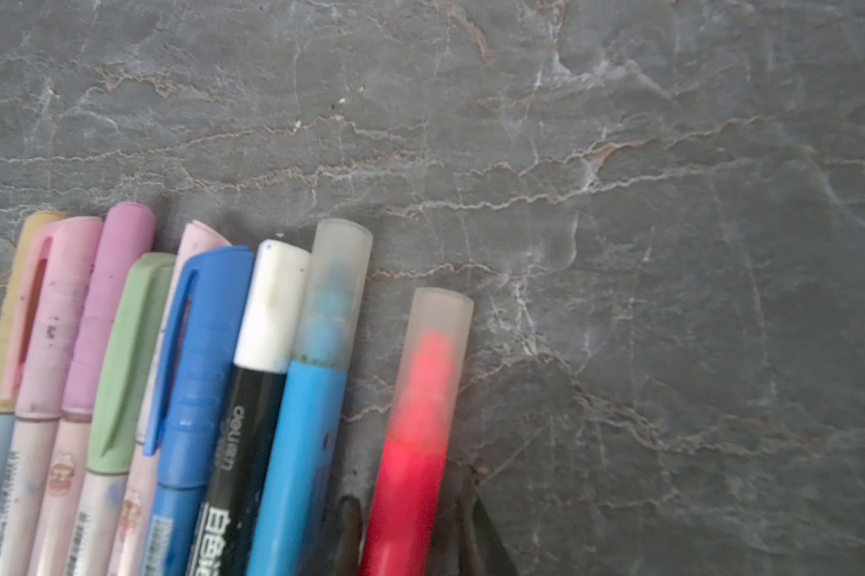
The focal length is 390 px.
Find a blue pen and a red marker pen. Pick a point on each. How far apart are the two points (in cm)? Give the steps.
Blue pen: at (211, 294), depth ≈ 9.7 cm
Red marker pen: at (412, 466), depth ≈ 8.3 cm
Offset in the image plane ≈ 6.0 cm
Depth offset = 9.7 - 8.3 = 1.4 cm
Total distance = √(offset in the image plane² + depth offset²) = √(6.0² + 1.4²) = 6.2 cm
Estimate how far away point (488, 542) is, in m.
0.078
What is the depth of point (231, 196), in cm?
12.1
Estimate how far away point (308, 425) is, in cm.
8.8
